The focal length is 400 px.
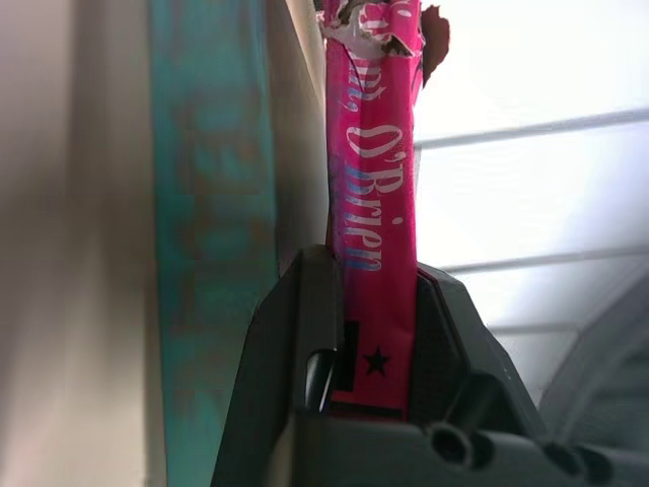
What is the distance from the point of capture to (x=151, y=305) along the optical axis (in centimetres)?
10.1

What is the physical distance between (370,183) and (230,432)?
51 millimetres

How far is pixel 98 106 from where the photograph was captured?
0.101m

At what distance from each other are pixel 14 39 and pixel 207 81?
1.90 inches

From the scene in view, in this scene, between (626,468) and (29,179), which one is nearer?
(626,468)

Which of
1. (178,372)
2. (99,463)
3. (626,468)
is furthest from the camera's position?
(178,372)

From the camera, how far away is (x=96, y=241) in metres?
0.090

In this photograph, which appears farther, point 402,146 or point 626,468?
point 402,146

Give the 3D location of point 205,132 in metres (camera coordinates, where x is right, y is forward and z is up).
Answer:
(-0.035, 0.116, 0.033)

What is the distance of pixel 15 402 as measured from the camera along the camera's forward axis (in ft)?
0.206

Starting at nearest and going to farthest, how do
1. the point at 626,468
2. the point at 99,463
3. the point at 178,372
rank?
the point at 626,468, the point at 99,463, the point at 178,372

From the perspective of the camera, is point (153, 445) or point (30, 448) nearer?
point (30, 448)

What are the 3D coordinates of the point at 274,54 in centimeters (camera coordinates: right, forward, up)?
(-1.7, 13.3, 6.5)

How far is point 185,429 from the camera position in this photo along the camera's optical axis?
9.9cm

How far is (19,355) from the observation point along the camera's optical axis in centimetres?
6.6

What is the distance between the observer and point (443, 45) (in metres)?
0.108

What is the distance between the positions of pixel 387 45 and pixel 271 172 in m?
0.050

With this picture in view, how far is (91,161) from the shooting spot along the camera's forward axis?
9.4cm

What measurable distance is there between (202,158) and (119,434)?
2.87 inches

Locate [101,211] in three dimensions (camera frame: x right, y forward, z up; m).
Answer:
(-0.053, 0.093, 0.008)

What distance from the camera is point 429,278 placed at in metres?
0.077

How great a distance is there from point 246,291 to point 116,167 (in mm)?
46

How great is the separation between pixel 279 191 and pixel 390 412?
7.1 centimetres
